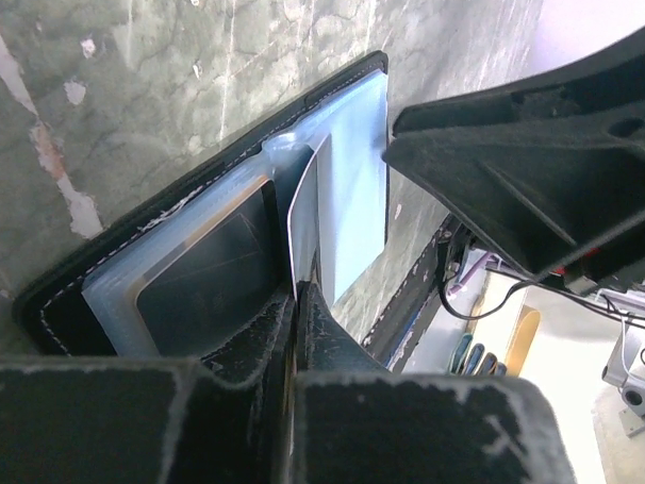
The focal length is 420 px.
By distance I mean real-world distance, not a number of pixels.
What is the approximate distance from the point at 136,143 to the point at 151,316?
0.040 meters

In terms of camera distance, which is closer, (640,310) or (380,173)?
(380,173)

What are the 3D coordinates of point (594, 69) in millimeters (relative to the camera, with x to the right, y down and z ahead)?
(99, -63, 152)

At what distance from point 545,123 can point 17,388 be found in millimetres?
159

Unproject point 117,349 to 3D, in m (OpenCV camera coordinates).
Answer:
(-0.046, 0.024, 0.093)

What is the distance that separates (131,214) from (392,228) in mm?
184

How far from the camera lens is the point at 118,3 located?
0.080 metres

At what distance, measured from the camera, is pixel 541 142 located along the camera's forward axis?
0.467 ft

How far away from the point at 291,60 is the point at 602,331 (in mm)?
1067

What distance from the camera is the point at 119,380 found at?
34 mm

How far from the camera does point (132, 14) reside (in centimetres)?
8.2

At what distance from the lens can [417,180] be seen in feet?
0.573

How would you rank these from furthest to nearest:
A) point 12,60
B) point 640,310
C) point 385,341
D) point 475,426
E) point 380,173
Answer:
point 640,310 → point 385,341 → point 380,173 → point 12,60 → point 475,426

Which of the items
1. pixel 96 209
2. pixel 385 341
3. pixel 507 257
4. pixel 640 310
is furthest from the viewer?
pixel 640 310

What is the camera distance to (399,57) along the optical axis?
0.197 metres

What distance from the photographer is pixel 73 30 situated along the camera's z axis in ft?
0.243

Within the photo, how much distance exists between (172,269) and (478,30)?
292mm

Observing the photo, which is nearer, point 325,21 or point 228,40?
point 228,40

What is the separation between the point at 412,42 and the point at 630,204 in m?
0.122

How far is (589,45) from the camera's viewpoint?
0.557 meters

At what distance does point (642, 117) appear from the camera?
0.126 metres

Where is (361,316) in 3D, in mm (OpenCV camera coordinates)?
(24, 46, 256)

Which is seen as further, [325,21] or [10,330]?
[325,21]
